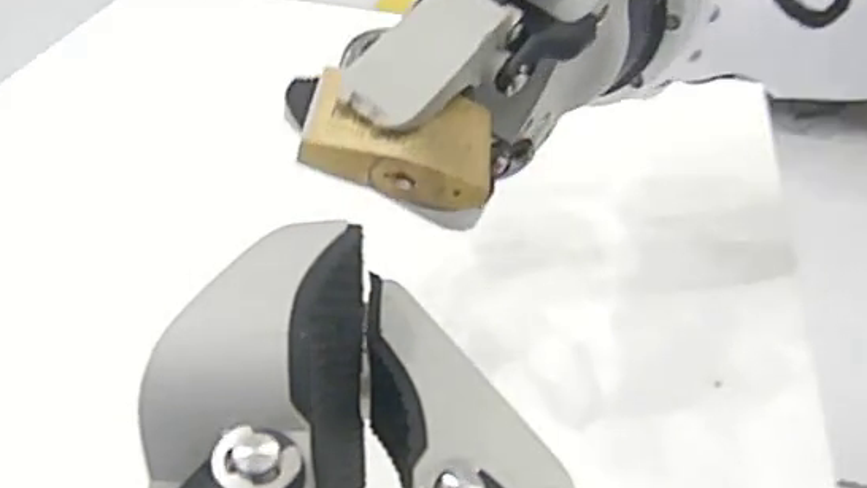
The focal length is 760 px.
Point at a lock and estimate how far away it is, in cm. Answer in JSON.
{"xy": [424, 166], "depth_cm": 17.2}
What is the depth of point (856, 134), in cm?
182.0
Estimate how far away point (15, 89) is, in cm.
58.5
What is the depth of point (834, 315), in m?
1.349
